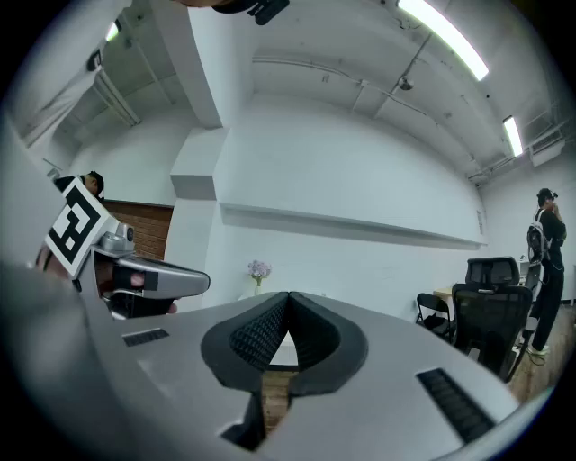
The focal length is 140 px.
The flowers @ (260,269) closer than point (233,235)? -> Yes
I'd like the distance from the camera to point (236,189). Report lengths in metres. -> 1.08 metres
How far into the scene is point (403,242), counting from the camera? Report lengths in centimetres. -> 128 centimetres
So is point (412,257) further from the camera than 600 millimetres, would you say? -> Yes
